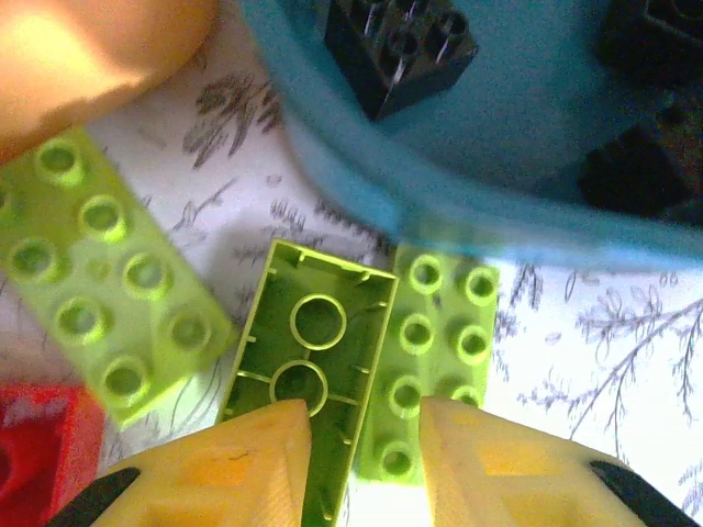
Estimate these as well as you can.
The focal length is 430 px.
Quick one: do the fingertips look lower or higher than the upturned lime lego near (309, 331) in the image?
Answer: Lower
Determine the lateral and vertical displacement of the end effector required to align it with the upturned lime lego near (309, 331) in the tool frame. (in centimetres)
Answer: 1.4 centimetres left and 0.7 centimetres up
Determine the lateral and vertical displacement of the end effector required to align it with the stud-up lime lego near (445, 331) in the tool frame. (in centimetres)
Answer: 2.2 centimetres right and 0.5 centimetres up
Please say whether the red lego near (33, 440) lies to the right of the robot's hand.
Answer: No
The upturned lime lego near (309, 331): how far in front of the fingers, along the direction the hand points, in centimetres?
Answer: 2.4 centimetres
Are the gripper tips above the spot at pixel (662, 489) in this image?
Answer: Yes
